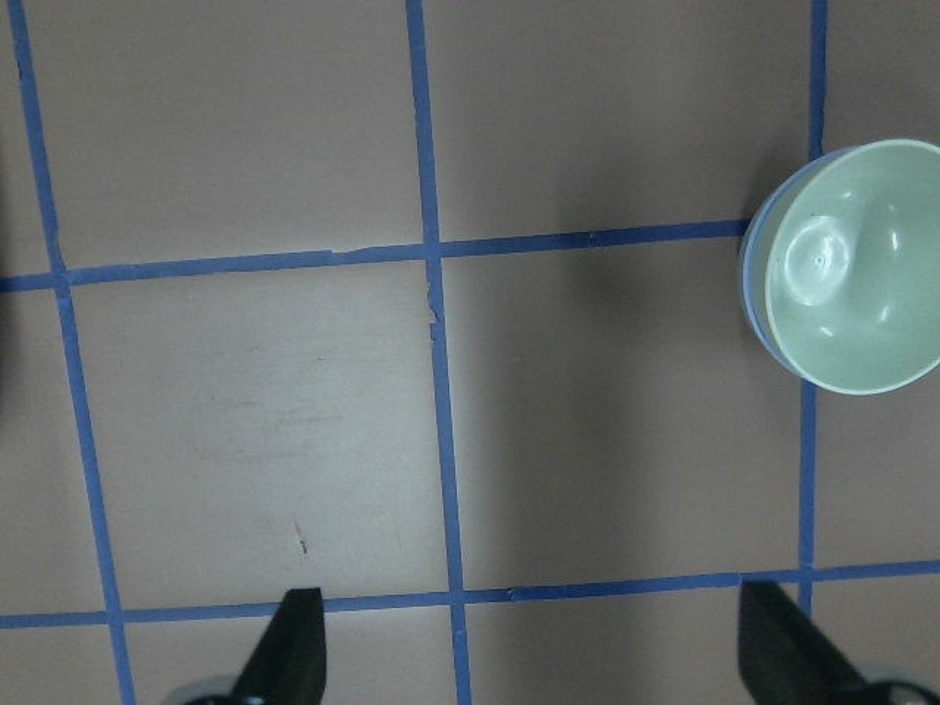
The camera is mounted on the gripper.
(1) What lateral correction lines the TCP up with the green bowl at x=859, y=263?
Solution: The side offset from the fingertips to the green bowl at x=859, y=263 works out to 22.7 cm to the right.
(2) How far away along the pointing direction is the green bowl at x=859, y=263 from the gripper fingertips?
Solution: Along the gripper's pointing direction, the green bowl at x=859, y=263 lies ahead of the fingertips by 27.9 cm.
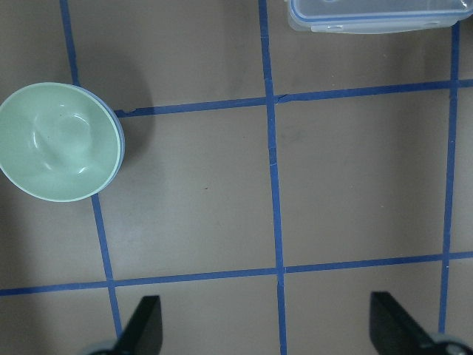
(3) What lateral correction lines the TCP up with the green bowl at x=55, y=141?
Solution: The side offset from the fingertips to the green bowl at x=55, y=141 works out to 24.6 cm to the left.
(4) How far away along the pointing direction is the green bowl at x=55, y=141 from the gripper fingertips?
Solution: Along the gripper's pointing direction, the green bowl at x=55, y=141 lies ahead of the fingertips by 28.9 cm.
